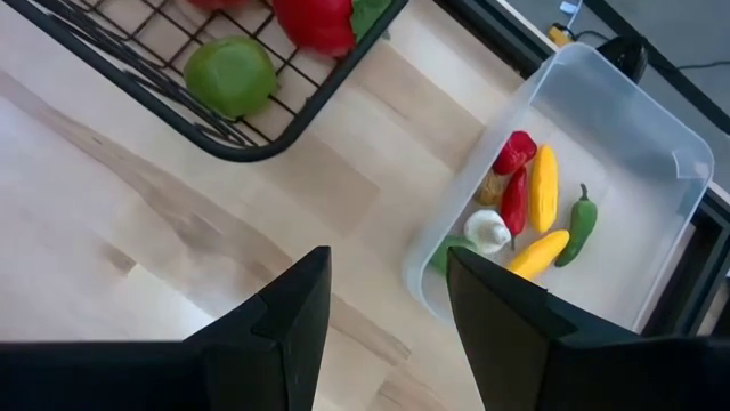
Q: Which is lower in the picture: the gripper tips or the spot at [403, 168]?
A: The gripper tips.
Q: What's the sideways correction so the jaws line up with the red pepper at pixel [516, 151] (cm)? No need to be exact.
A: right: 9
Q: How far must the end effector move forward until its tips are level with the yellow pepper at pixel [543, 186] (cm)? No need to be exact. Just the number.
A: 16
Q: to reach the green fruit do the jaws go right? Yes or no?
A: No.
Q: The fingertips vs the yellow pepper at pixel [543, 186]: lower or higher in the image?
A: Lower.
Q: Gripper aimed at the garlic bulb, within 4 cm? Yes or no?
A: No.
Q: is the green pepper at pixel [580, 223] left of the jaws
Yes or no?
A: No.
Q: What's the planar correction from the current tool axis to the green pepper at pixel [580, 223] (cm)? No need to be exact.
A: right: 15; down: 5
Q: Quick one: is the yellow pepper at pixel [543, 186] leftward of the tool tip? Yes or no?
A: No.
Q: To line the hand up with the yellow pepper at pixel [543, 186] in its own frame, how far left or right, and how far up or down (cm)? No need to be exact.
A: right: 12; down: 3
